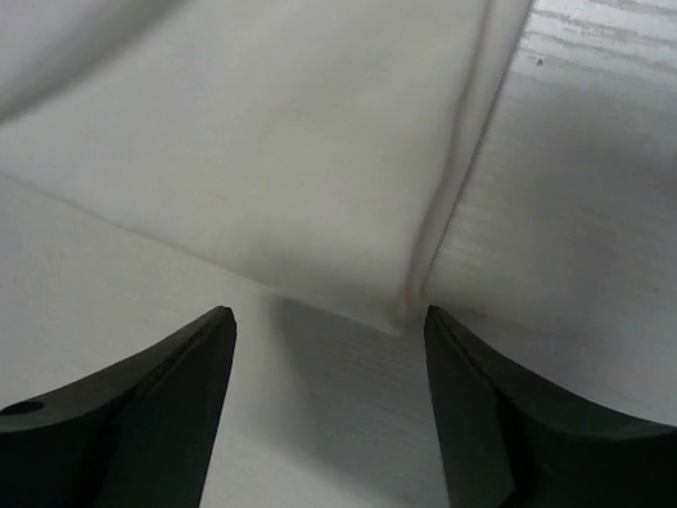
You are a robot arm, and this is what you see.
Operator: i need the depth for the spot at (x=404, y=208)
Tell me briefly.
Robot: The spot at (x=404, y=208) lies at roughly 14 cm from the camera.
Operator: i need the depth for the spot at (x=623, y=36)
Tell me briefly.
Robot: The spot at (x=623, y=36) lies at roughly 11 cm from the camera.
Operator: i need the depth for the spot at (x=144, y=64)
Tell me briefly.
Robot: The spot at (x=144, y=64) lies at roughly 16 cm from the camera.
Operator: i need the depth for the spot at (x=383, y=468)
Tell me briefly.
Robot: The spot at (x=383, y=468) lies at roughly 17 cm from the camera.
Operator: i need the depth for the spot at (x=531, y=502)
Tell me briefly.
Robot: The spot at (x=531, y=502) lies at roughly 7 cm from the camera.
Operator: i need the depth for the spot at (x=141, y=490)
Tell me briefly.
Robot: The spot at (x=141, y=490) lies at roughly 9 cm from the camera.
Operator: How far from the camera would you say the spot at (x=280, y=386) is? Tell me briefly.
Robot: Measured from the camera, the spot at (x=280, y=386) is 18 cm away.
